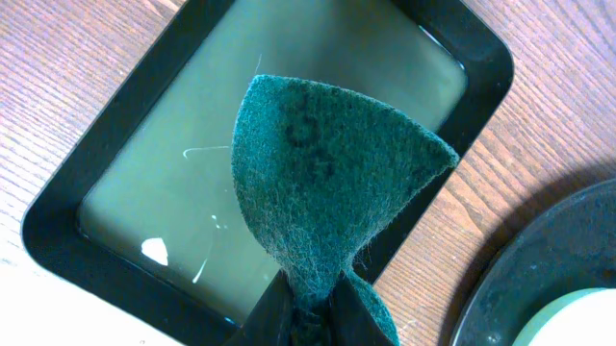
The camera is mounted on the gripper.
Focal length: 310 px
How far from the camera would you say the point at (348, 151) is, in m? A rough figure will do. 0.08 m
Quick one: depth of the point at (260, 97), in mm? 81 mm
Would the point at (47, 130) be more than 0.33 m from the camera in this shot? no
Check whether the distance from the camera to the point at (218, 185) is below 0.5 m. yes
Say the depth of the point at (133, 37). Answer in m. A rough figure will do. 0.20 m
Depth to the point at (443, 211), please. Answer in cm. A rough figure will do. 25 cm
